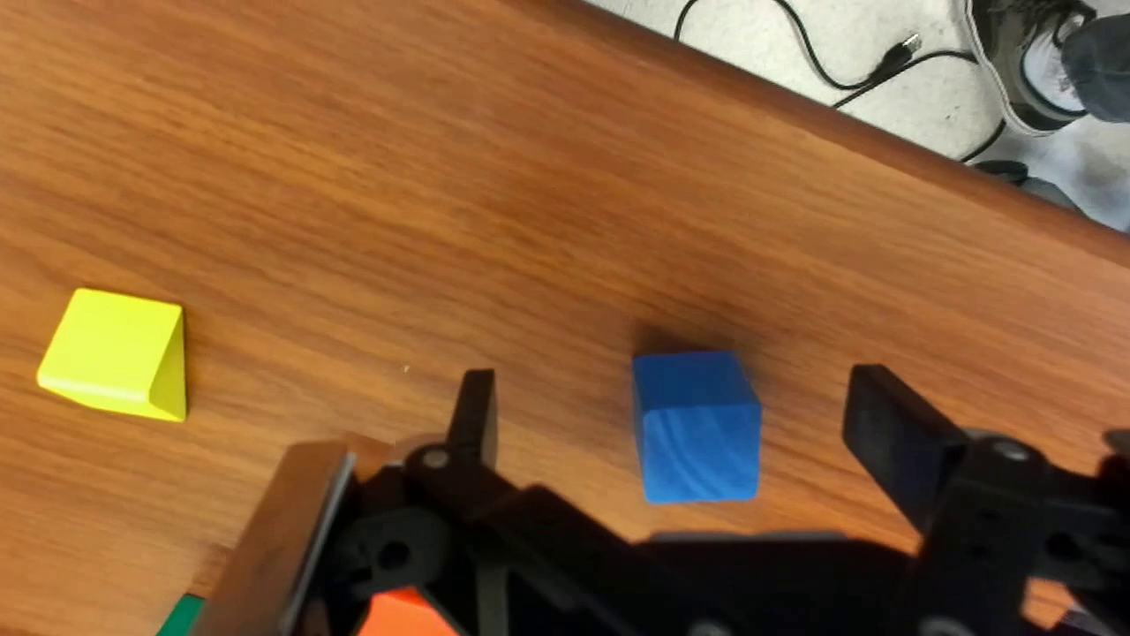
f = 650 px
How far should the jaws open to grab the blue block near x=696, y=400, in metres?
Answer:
It's about 0.030 metres across.
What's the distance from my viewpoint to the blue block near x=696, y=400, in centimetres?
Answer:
15.7 centimetres.
